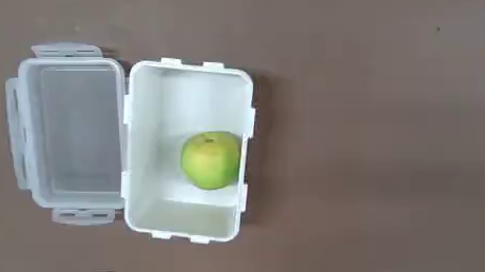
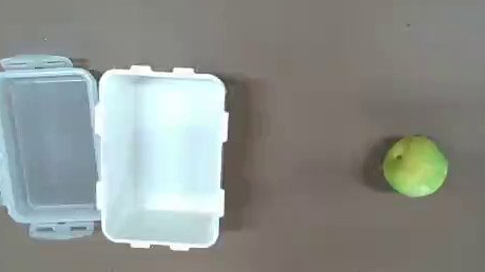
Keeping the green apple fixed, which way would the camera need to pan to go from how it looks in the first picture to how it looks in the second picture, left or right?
Left.
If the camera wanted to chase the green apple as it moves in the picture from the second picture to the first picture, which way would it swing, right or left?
Left.
